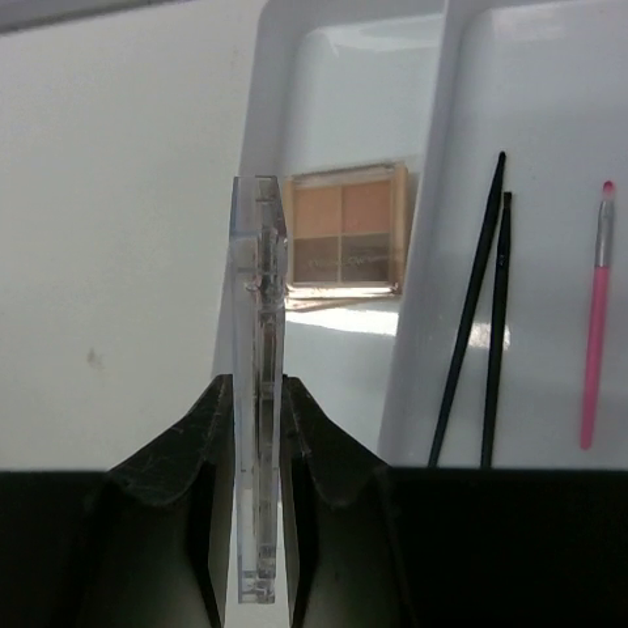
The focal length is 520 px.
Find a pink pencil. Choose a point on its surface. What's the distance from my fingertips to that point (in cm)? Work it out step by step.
Where the fingertips would meet: pixel (257, 384), depth ≈ 14.9 cm
Pink pencil: pixel (595, 327), depth ≈ 22.7 cm
Ahead = object depth - fingertip depth = 22.7 - 14.9 = 7.8 cm
Right of the fingertips ≈ 15.1 cm
Down from the fingertips ≈ -1.4 cm
Straight-line distance = √(ahead² + right² + down²) = √(7.8² + 15.1² + (-1.4)²) = 17.1 cm
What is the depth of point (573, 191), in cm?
23.4
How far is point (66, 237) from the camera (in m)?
0.392
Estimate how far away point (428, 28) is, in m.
0.268
